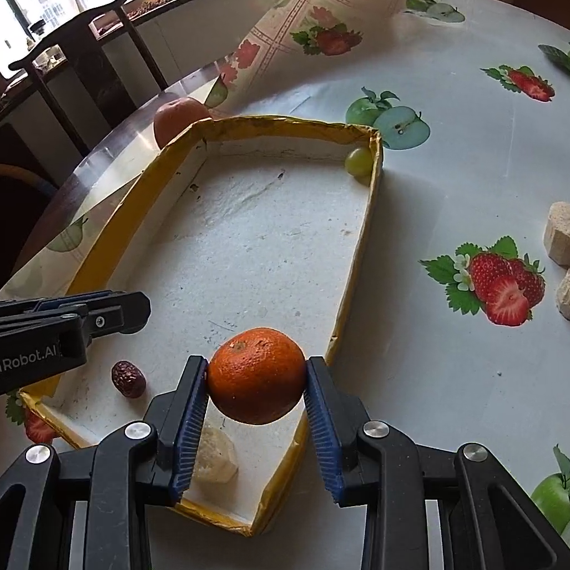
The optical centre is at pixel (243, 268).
Question: pos of the pale chunk relative to cam, x right, y up, z forward, in mm
Answer: (-19, -86, 147)

